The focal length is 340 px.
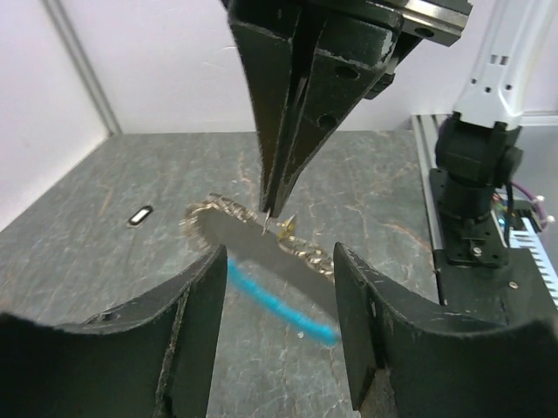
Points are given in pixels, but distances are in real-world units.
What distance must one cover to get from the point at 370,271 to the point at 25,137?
77.7 cm

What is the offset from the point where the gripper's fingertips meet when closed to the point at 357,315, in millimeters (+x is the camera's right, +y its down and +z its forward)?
(23, 13, -48)

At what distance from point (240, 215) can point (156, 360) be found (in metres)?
0.15

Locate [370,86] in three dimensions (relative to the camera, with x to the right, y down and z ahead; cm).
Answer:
(2.8, -4.0, 11.0)

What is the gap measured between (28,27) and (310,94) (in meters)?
0.80

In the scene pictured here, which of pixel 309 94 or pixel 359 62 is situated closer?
pixel 359 62

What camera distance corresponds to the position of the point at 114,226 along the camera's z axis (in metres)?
0.56

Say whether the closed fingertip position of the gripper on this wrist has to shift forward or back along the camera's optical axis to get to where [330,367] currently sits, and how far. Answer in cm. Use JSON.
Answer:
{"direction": "forward", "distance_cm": 19.6}

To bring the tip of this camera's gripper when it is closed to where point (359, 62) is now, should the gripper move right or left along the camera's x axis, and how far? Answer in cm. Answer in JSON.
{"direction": "right", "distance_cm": 2.3}

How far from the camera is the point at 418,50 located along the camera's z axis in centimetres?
63.8

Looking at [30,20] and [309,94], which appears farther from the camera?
[30,20]

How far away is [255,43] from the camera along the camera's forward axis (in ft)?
0.34

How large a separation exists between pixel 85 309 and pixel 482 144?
52.3 centimetres

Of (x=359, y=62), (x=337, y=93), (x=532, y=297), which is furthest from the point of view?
(x=532, y=297)

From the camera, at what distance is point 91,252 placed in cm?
51.7

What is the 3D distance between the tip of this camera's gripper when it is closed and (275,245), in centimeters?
5.7

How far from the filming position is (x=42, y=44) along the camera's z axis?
2.245 ft

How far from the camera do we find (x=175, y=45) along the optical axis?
2.328 ft

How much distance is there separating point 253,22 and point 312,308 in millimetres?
347

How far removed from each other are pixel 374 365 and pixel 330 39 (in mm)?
88

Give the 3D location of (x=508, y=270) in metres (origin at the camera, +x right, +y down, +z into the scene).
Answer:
(0.266, 0.072, 0.401)

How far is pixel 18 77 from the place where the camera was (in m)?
0.64

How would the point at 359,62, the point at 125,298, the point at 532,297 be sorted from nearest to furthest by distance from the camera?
the point at 359,62 → the point at 532,297 → the point at 125,298

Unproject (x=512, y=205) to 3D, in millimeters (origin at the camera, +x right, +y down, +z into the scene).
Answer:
(304, -5, 450)

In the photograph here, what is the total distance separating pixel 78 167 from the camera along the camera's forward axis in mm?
727

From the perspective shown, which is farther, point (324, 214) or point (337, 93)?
point (324, 214)

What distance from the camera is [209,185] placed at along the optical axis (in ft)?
2.02
